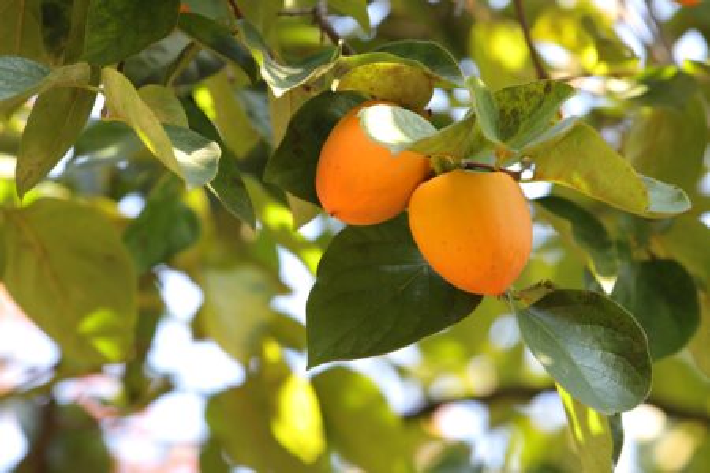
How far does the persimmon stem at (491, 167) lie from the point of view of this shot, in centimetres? Somewhere near 99.0 cm.
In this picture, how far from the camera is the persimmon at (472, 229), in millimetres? 960 mm from the camera.
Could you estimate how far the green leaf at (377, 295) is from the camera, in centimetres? It's about 111.3 cm away.
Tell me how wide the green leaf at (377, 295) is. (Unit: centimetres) 7.2 cm
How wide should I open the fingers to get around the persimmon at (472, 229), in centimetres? Maybe 6.5 cm.
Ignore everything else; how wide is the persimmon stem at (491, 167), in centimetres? Probably around 0.3 cm.
